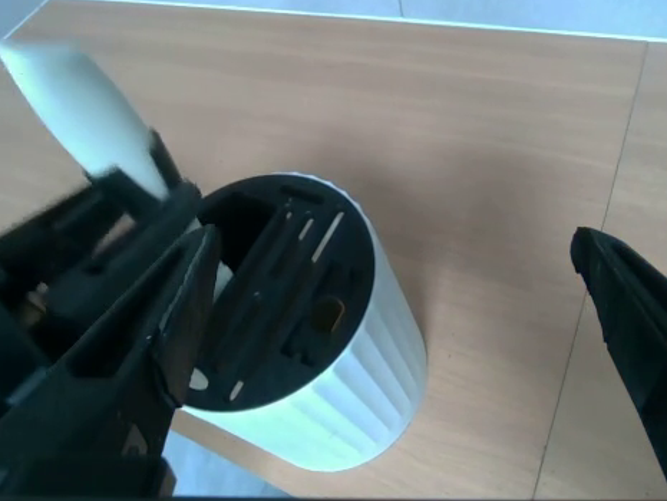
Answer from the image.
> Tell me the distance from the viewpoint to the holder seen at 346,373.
0.239 m
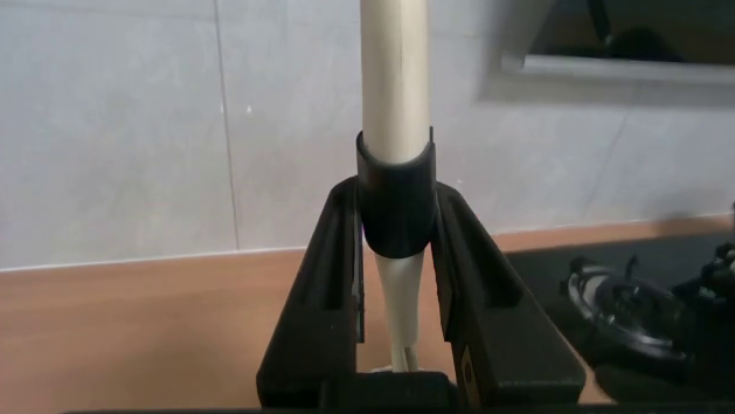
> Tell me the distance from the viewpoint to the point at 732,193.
0.916 m
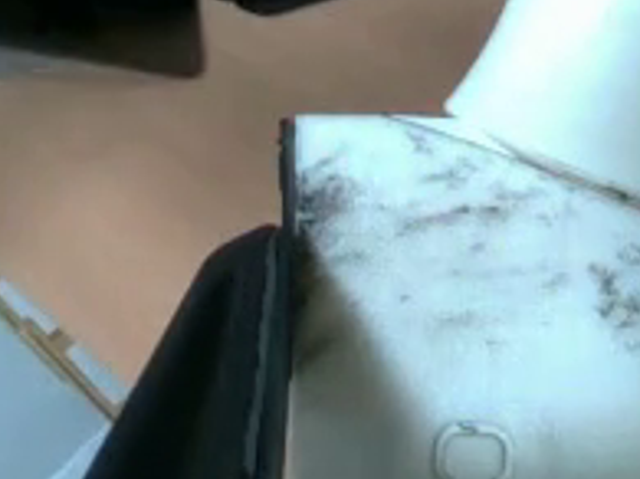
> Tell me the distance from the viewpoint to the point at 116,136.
0.640 m
